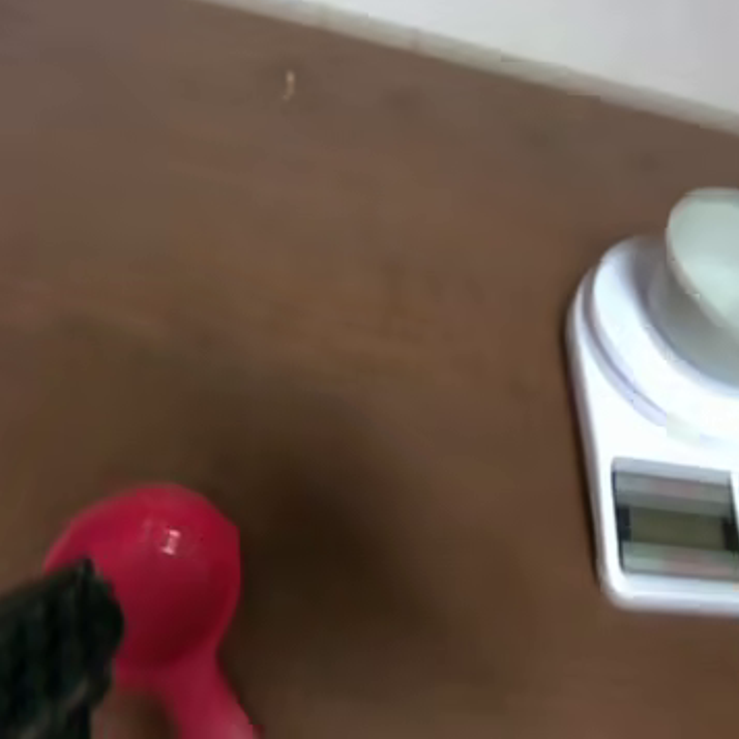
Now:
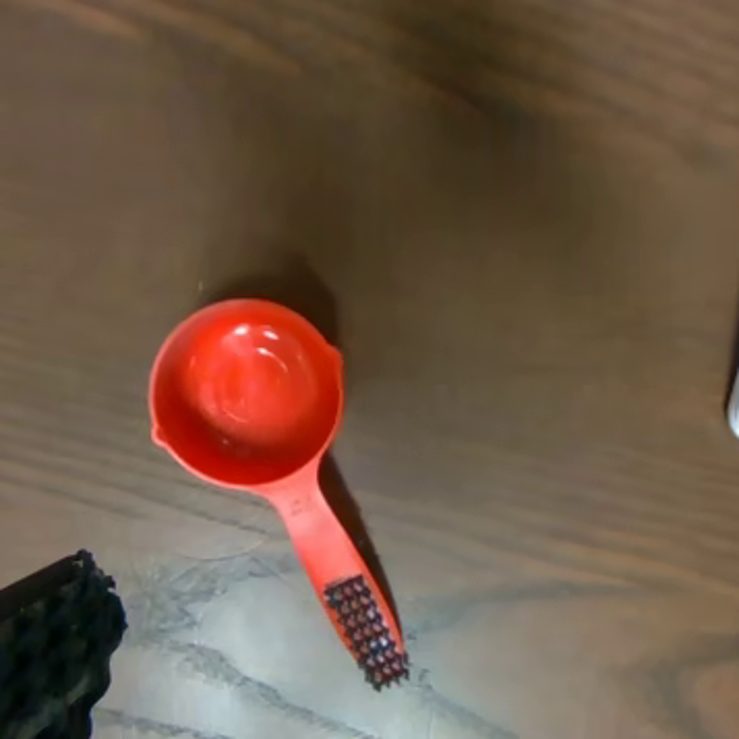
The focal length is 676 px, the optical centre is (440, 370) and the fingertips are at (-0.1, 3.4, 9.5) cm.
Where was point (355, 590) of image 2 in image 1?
out of view
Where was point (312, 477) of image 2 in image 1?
[206, 665]
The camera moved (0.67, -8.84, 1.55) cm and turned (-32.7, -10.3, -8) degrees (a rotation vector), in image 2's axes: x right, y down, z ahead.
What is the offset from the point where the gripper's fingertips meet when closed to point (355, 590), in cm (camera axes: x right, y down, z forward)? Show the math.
In image 1: out of view, so can't triangulate
Depth ≈ 24.5 cm
Right of the camera = (x - centre x) * depth / focal length = (355 - 440) * 24.5 / 676 = -3.1 cm
Down from the camera = (y - centre y) * depth / focal length = (590 - 370) * 24.5 / 676 = 8.0 cm
Offset = (right, down, depth) - fingertips = (-3.1, 8.0, 24.5) - (-0.1, 3.4, 9.5) = (-3.0, 4.6, 15.0) cm
Between the fingers? no
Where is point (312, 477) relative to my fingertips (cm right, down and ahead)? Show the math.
In image 1: (206, 665)
Lens distortion: small
Corrected for the turn = (206, 665) rotated by (32.7, 10.3, 8) degrees = (339, 235)
Parallax in y = 235 - 477 = -242 px
Pixels from centre = 235 - 370 = -135 px
Depth = (focal length * move down - pixels from centre * move ahead) / parallax = (676 * (-8.84) - (-135) * 1.55) / (-242) = (-5975.84 - (-209.25)) / (-242) = -5766.59 / (-242) = 23.8 cm
Right of the camera = (x - centre x) * depth / focal length = (312 - 440) * 23.8 / 676 = -4.5 cm
Down from the camera = (y - centre y) * depth / focal length = (477 - 370) * 23.8 / 676 = 3.8 cm
Offset = (right, down, depth) - fingertips = (-4.5, 3.8, 23.8) - (-0.1, 3.4, 9.5) = (-4.4, 0.4, 14.3) cm
Between the fingers? no
